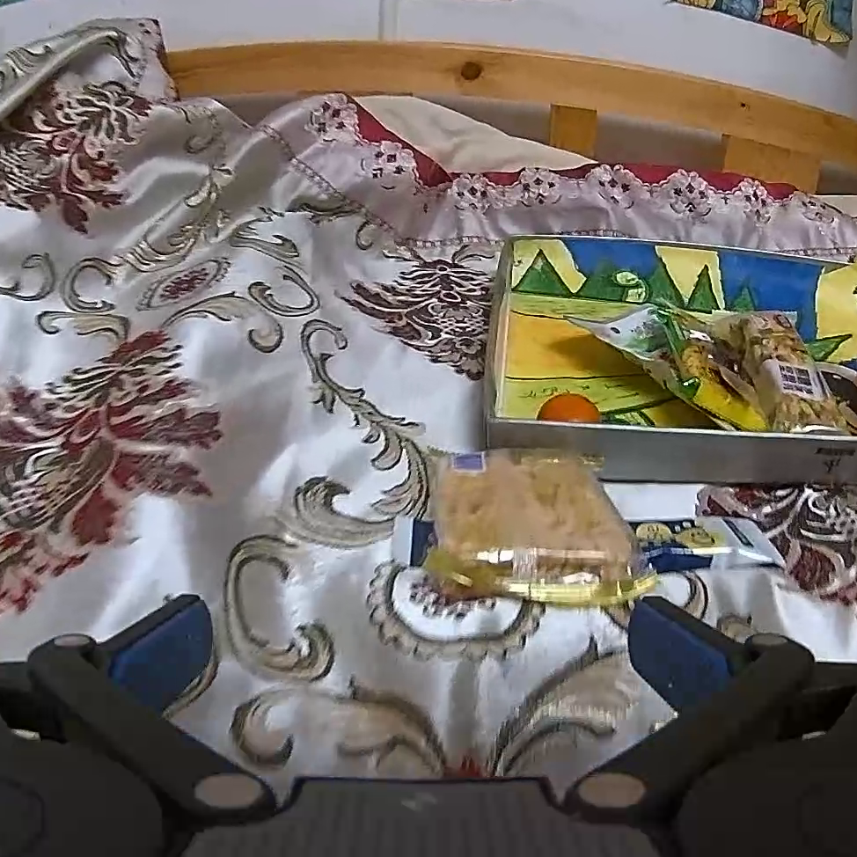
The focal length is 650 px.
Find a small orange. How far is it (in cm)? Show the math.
Location: (569, 406)
Edge pixels: (541, 406), (598, 409)
Size in the image = sqrt((598 - 541)**2 + (409 - 406)**2) = 57 px
Physical size ~ 2.9 cm
Depth = focal length * physical size / size in the image = 650 * 2.9 / 57 = 33.1 cm
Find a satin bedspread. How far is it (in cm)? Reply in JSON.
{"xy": [99, 347], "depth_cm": 33.4}
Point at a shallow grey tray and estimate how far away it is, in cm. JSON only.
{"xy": [633, 454], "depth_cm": 30.4}
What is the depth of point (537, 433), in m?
0.306
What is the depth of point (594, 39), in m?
0.579
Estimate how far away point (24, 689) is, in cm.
7.7
